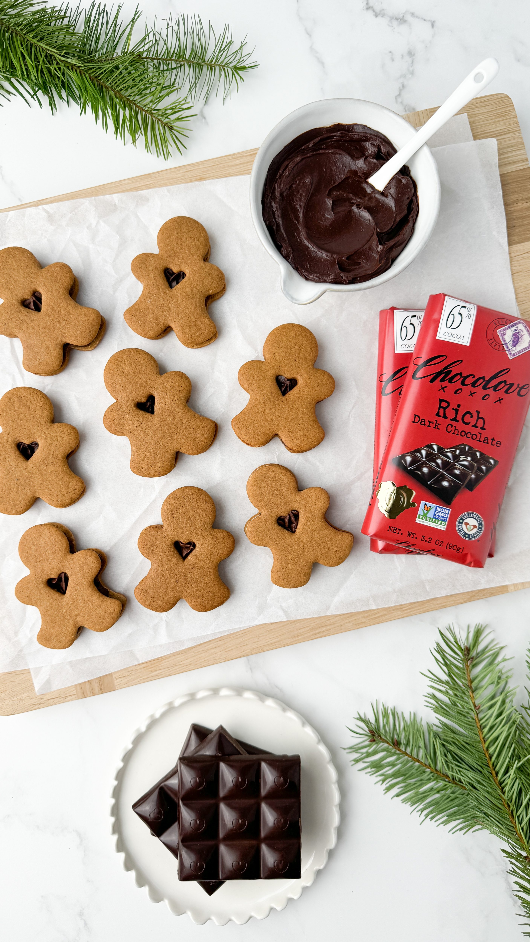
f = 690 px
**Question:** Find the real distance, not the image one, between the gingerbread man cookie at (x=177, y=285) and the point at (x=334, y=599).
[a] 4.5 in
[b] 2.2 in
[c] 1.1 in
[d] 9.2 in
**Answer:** d

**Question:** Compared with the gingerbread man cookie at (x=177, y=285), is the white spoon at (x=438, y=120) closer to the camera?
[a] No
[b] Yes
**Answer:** b

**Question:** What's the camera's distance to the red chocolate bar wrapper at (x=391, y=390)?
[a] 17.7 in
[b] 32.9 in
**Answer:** a

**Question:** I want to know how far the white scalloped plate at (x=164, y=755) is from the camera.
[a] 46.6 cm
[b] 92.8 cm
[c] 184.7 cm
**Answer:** a

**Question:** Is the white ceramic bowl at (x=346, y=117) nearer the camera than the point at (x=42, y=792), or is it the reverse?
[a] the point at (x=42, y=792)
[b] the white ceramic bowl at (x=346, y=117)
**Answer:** b

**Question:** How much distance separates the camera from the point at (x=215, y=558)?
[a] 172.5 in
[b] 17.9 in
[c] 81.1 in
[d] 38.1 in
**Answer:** b

